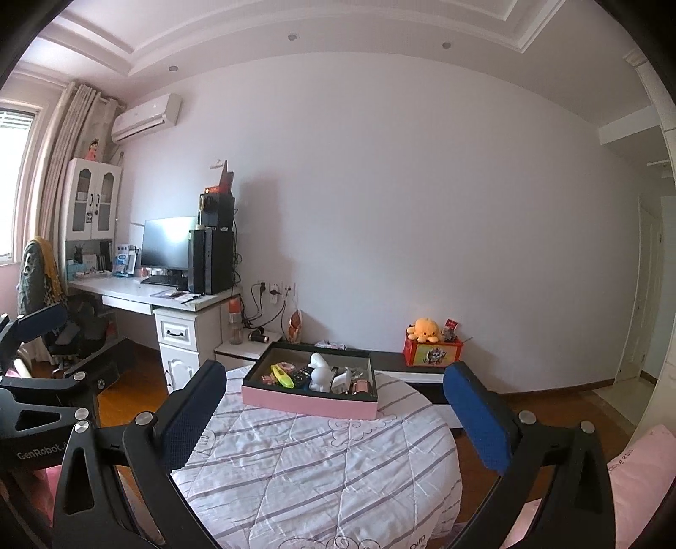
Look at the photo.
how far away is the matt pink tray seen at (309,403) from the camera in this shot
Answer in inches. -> 19.0 inches
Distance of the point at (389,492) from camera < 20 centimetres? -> no
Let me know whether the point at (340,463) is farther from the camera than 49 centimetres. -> no
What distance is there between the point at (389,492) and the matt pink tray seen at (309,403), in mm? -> 243 millimetres
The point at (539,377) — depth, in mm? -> 1532 millimetres
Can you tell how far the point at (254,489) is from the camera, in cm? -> 27.5 centimetres
